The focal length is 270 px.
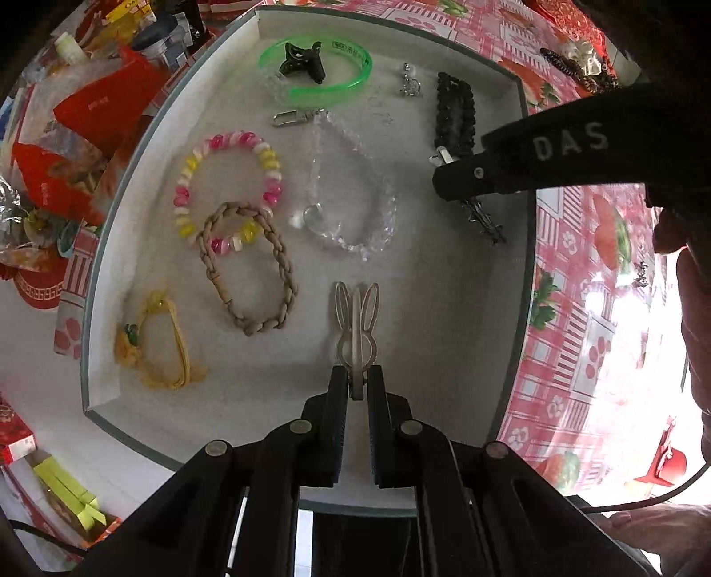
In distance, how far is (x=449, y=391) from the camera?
14.0cm

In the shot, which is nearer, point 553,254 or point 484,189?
point 484,189

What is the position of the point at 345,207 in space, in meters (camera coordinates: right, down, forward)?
(-0.007, -0.049, 0.134)

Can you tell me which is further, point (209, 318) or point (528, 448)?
point (528, 448)

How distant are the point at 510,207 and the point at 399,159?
72 mm

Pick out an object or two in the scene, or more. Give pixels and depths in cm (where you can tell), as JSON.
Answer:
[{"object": "white tray", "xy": [467, 346], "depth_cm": 14.2}, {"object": "braided beige bracelet", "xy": [249, 266]}, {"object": "clear bead bracelet", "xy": [351, 195]}, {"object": "yellow band", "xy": [156, 346]}, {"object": "pale rabbit-shaped hair clip", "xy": [357, 324], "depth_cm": 13.0}, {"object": "pink-and-yellow bead bracelet", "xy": [227, 187]}]

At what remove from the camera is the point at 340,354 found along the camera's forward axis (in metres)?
0.131

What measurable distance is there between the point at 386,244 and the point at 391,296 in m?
0.026

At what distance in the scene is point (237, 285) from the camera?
0.408 feet

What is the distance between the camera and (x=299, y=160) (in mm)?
131

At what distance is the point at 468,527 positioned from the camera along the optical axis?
0.039m

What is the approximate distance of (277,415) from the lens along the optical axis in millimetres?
126

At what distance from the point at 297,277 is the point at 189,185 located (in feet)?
0.273

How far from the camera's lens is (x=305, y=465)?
6.4cm

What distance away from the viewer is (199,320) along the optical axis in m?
0.122

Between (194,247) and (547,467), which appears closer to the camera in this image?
(194,247)

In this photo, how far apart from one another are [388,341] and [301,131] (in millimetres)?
126

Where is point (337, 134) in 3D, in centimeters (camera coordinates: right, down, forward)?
(-1.2, -9.6, 13.5)
